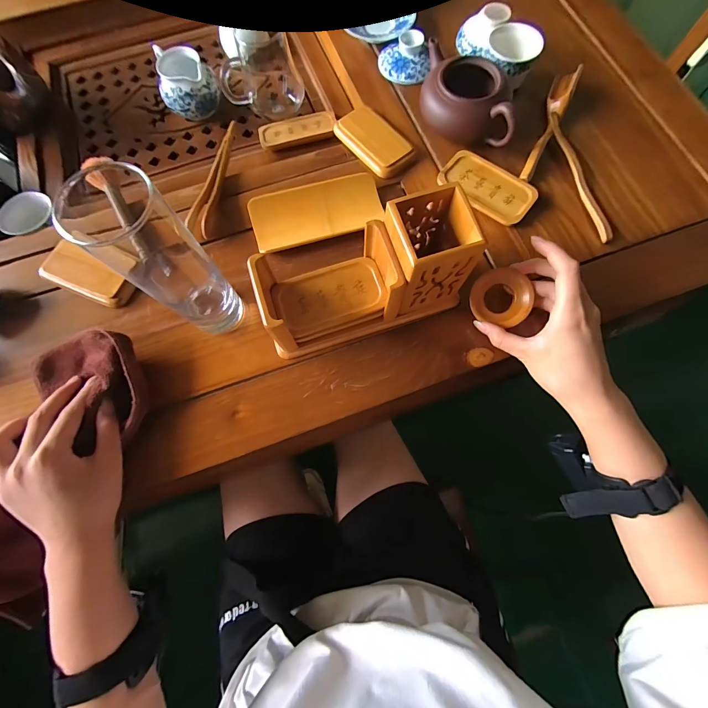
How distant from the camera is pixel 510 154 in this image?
40.2cm

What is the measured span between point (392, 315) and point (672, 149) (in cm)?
43.0

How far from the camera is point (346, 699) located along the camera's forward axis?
258 millimetres

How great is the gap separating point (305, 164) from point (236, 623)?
0.61m

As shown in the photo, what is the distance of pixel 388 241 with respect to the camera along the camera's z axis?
0.27 meters

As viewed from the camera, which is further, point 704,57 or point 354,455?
point 704,57

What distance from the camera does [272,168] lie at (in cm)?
40.9

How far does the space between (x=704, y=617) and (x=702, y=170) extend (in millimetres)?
477

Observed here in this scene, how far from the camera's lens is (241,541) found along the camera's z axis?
1.620 ft

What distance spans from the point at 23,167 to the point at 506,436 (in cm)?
106.4

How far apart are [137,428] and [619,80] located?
711mm

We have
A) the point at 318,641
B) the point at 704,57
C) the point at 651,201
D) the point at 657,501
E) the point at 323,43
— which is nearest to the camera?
the point at 657,501

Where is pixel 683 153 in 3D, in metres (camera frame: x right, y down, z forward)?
(0.411, -0.250, 0.403)

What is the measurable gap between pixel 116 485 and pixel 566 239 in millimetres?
523

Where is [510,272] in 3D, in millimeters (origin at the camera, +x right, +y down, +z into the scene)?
(154, -80, 320)

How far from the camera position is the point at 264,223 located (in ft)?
1.22

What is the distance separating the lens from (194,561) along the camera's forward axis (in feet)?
3.81

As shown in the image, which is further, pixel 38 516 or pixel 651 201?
pixel 651 201

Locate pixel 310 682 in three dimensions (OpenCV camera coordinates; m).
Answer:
(-0.037, 0.277, 0.273)

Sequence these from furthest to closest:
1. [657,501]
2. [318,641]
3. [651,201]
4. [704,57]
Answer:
[704,57] → [651,201] → [318,641] → [657,501]

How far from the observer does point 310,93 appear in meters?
0.49

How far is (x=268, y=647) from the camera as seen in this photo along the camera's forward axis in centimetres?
38.1

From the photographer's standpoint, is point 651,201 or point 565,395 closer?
point 565,395
